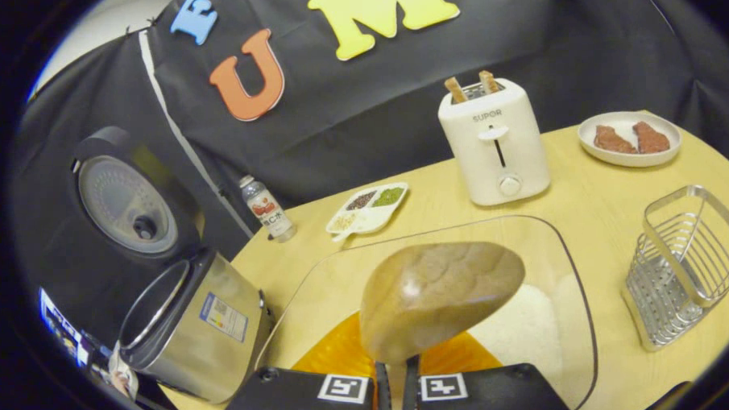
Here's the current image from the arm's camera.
Okay, how far behind the white rice at (528,323) does pixel (576,211) sit?
1) 7.8 cm
2) 16.5 cm
Answer: 1
Which sits further from the lens, the divided dish at (366,208) or pixel (539,243)?
1) the divided dish at (366,208)
2) pixel (539,243)
Answer: 1
Which is farther out, the white toaster at (497,142) or the rice cooker at (195,327)?
1) the white toaster
2) the rice cooker
Answer: 1
What's the range from the camera to the small bottle at (265,208)?
1) 125.7 cm
2) 59.4 cm
Answer: 2
depth of pixel (479,34)
1) 22.6 cm
2) 44.6 cm
3) 11.4 cm
4) 88.2 cm
Answer: 2
